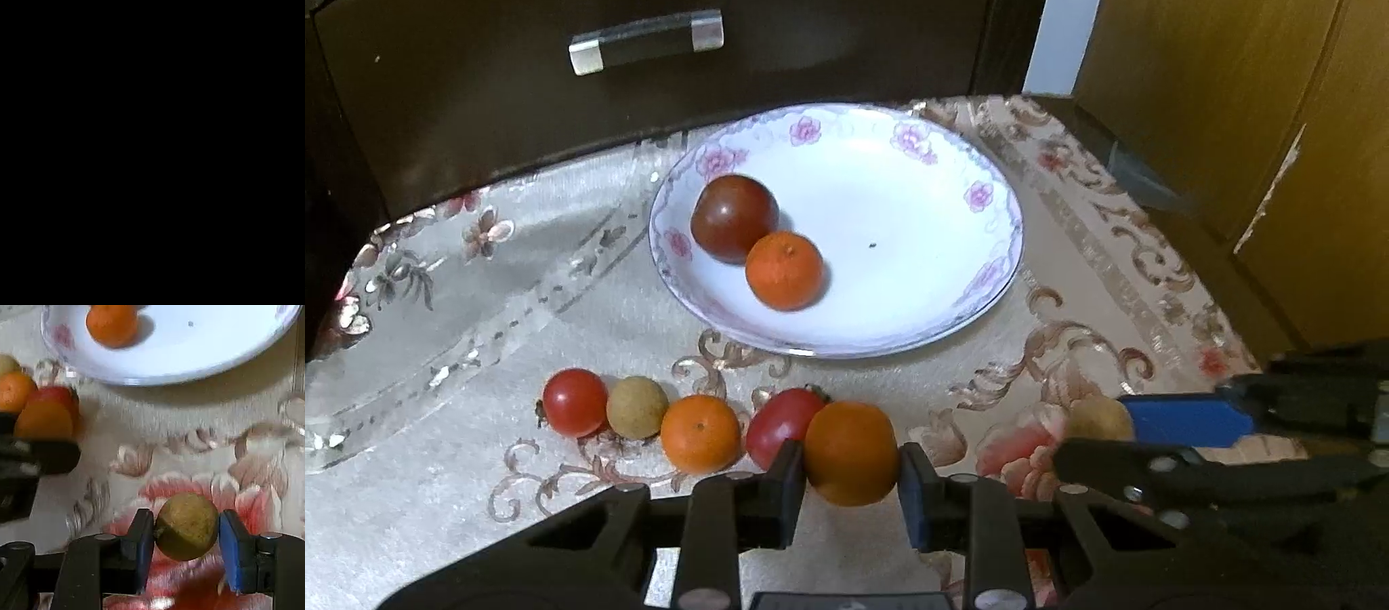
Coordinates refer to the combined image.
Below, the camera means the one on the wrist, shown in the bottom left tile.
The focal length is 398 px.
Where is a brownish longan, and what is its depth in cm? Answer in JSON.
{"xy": [186, 526], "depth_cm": 13.0}
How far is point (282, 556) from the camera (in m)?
0.086
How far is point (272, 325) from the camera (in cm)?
23.5
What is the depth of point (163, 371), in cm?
24.1
